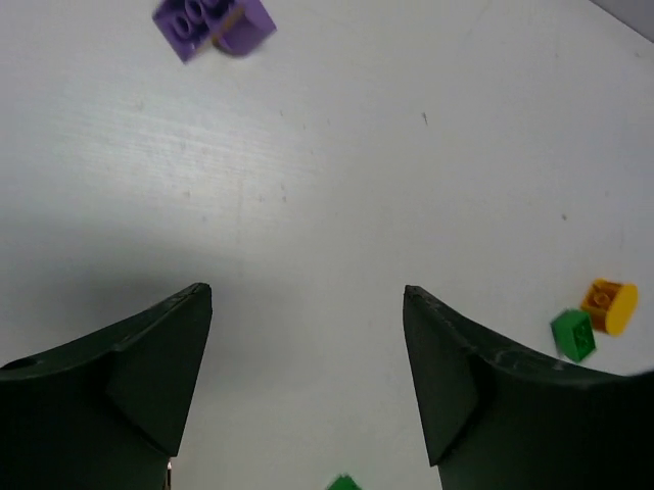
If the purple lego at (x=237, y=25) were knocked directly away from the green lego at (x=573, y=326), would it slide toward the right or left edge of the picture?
left
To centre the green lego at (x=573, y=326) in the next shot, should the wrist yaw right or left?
right
